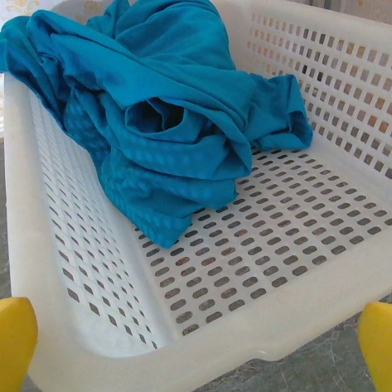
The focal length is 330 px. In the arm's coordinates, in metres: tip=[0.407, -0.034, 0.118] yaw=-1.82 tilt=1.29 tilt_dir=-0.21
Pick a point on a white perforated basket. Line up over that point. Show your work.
White perforated basket: pixel (302, 307)
Spot straight below the gripper: (199, 321)
Offset right in the image ≈ 0.031 m
Offset up in the image ≈ 0.002 m
Image right, in the arm's axes = (cos(yaw), sin(yaw)) = (cos(-1.82), sin(-1.82)) = (-0.247, -0.969)
Image up, in the arm's axes = (-sin(yaw), cos(yaw)) = (0.969, -0.247)
Move = offset right * image right + offset up * image up = 0.031 * (-0.247, -0.969) + 0.002 * (0.969, -0.247) = (-0.006, -0.031) m
Target = tip + move = (0.407, -0.034) + (-0.006, -0.031) = (0.401, -0.065) m
Length of the move = sqrt((-0.006)^2 + (-0.031)^2) = 0.032 m
Lined up already (within 0.02 m)? 0.032 >= 0.02, so no
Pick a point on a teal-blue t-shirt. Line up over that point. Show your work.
Teal-blue t-shirt: pixel (167, 115)
Spot straight below the gripper: (199, 321)
Offset right in the image ≈ -0.022 m
Offset up in the image ≈ 0.157 m
Image right, in the arm's axes = (cos(yaw), sin(yaw)) = (cos(-1.82), sin(-1.82)) = (-0.247, -0.969)
Image up, in the arm's axes = (-sin(yaw), cos(yaw)) = (0.969, -0.247)
Move = offset right * image right + offset up * image up = -0.022 * (-0.247, -0.969) + 0.157 * (0.969, -0.247) = (0.158, -0.017) m
Target = tip + move = (0.407, -0.034) + (0.158, -0.017) = (0.565, -0.051) m
Length of the move = sqrt(0.158^2 + (-0.017)^2) = 0.159 m
Lined up already (within 0.02 m)? 0.159 >= 0.02, so no
